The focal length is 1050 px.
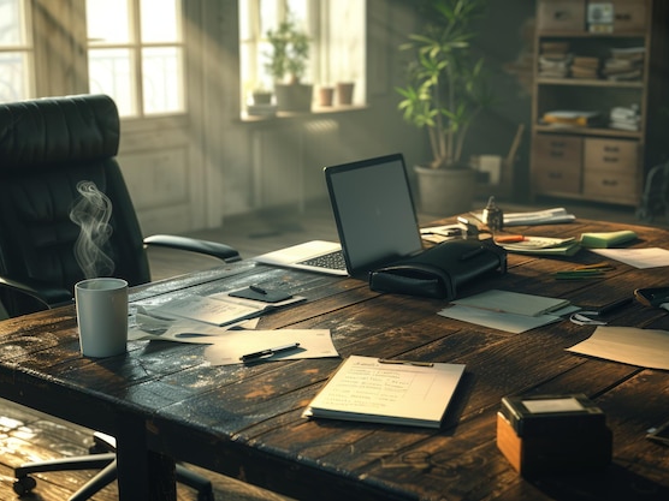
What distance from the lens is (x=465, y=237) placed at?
308 cm

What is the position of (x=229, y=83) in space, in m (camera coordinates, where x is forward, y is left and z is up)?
(6.67, 0.67, 1.07)

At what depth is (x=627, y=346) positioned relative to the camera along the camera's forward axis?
204cm

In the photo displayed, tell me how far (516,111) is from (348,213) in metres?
5.72

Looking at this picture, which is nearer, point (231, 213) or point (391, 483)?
point (391, 483)

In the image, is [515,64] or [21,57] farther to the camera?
[515,64]

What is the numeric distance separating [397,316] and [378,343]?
0.67 feet

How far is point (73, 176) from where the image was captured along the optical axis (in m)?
3.16

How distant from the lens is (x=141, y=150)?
6194mm

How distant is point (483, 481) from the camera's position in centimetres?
143

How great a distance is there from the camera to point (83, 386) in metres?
1.81

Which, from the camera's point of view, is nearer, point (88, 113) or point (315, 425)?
point (315, 425)

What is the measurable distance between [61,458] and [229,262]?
75cm

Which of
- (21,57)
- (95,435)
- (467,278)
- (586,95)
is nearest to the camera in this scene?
(467,278)

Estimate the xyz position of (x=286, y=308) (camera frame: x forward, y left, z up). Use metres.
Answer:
(2.36, 0.11, -0.13)

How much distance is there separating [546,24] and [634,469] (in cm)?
630

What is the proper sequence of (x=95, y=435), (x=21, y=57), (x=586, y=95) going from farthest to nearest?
(x=586, y=95) → (x=21, y=57) → (x=95, y=435)

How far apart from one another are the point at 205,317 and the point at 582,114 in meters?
5.58

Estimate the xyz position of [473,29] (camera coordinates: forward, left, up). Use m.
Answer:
(8.15, -1.08, 1.72)

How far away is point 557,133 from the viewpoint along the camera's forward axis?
24.6 ft

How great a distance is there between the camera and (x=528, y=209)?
286 inches

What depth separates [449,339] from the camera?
2.10 metres

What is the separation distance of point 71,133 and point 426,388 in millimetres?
1738
